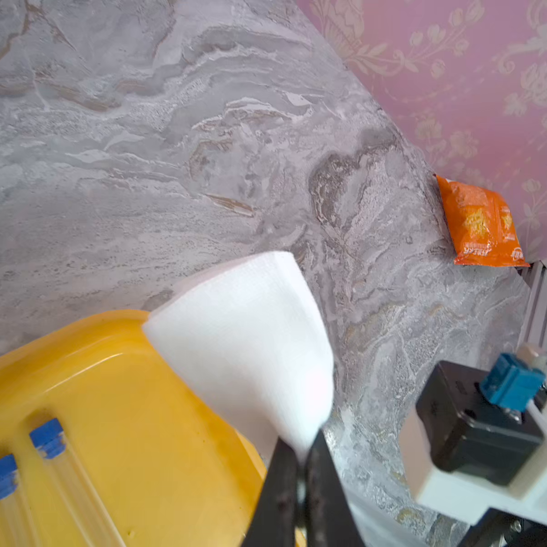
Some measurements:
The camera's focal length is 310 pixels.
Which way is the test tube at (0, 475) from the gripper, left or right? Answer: Left, as far as I can tell.
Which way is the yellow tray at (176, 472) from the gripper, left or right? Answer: Left, as far as I can tell.
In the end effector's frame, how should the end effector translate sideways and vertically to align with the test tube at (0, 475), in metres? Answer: Go 0.178 metres to the left and 0.095 metres down.
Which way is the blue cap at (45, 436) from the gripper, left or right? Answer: Left, as far as I can tell.
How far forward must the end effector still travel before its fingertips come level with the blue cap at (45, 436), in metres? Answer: Something like 0.066 metres.
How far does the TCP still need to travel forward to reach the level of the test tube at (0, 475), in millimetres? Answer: Close to 47 millimetres.
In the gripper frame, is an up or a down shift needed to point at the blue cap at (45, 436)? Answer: In the end effector's frame, pointing straight at the blue cap at (45, 436) requires the gripper to move down.
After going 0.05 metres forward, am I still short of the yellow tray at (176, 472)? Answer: yep
